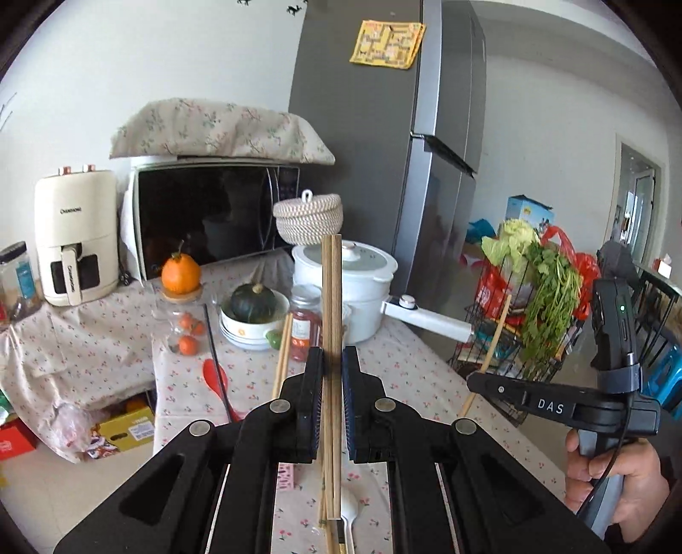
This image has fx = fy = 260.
Need the farther of pixel (217, 416) and pixel (203, 434) from the camera.
[1] pixel (217, 416) [2] pixel (203, 434)
=> [1] pixel (217, 416)
Compare the depth of pixel (394, 194) and pixel (269, 391). Which is farther?
[1] pixel (394, 194) [2] pixel (269, 391)
=> [1] pixel (394, 194)
how far away is pixel (158, 95) from the camera in this shot
[1] 50.5 cm [2] 35.7 cm [3] 17.9 cm [4] 25.3 cm
=> [1] 50.5 cm
need distance pixel (273, 350) to pixel (269, 391)
[1] 34.3 cm [2] 19.9 cm [3] 11.6 cm
=> [3] 11.6 cm
Tell me: pixel (273, 350) or pixel (294, 448), which is nearer the camera?
[1] pixel (273, 350) [2] pixel (294, 448)
=> [2] pixel (294, 448)
